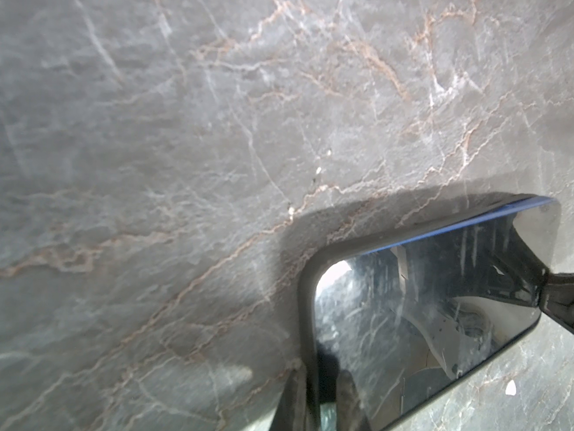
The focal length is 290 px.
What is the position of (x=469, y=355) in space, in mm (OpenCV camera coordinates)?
(85, 61, 126)

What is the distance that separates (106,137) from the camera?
7.4 centimetres

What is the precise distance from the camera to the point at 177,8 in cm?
7.7

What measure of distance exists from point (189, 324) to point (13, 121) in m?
0.06

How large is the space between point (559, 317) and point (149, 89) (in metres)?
0.21

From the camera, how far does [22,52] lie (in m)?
0.07

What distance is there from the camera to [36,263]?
0.07m

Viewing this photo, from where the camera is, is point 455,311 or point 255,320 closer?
point 255,320

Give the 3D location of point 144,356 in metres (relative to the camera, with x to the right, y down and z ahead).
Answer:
(-0.037, 0.035, 0.082)

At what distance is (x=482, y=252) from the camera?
0.382 feet

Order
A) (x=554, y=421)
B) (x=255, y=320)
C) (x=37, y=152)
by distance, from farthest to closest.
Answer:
1. (x=554, y=421)
2. (x=255, y=320)
3. (x=37, y=152)

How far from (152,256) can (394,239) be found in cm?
7.6

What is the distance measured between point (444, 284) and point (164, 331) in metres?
0.10

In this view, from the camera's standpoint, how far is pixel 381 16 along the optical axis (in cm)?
10.0

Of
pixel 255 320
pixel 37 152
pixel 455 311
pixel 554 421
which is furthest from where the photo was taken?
pixel 554 421

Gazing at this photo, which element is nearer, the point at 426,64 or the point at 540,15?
the point at 426,64

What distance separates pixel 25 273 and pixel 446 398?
0.17m

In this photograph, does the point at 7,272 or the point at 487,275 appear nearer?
the point at 7,272

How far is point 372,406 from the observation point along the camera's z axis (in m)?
0.10

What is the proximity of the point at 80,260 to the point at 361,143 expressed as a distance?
86 millimetres

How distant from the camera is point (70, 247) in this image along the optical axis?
0.07 metres

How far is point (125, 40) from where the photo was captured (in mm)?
74

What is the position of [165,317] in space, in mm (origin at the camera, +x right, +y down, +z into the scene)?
(-32, 26, 83)
